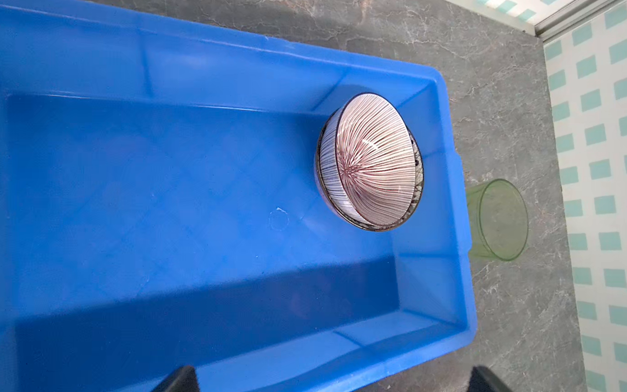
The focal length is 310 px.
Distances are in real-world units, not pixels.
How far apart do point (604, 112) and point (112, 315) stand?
0.761 meters

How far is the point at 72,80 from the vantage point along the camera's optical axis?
0.762 ft

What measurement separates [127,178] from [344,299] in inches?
8.95

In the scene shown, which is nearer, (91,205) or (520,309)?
(91,205)

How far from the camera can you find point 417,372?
0.352 m

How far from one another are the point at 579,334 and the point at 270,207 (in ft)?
1.916

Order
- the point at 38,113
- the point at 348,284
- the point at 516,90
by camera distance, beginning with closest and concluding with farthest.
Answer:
the point at 38,113 → the point at 348,284 → the point at 516,90

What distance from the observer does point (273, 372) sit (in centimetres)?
23.5

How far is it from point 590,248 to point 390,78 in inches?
21.42

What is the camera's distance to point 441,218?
29.0 centimetres

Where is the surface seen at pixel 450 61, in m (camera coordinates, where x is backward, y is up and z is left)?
(-0.450, 0.185, -0.204)

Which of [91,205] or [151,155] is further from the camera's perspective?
[151,155]

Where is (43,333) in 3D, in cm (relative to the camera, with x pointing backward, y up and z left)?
(-22.4, -9.2, 19.1)

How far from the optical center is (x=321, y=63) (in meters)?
0.243

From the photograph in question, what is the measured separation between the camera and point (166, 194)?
0.882 feet

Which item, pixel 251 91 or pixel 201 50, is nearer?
pixel 201 50

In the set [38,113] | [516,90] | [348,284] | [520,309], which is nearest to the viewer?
[38,113]

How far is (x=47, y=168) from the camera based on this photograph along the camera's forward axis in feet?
0.786

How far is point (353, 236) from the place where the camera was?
1.103ft

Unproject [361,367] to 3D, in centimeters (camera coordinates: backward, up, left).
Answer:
(-22.1, -12.0, -3.6)

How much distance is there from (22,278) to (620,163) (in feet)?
2.580

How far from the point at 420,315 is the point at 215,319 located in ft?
0.685

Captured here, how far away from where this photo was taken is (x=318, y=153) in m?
0.268
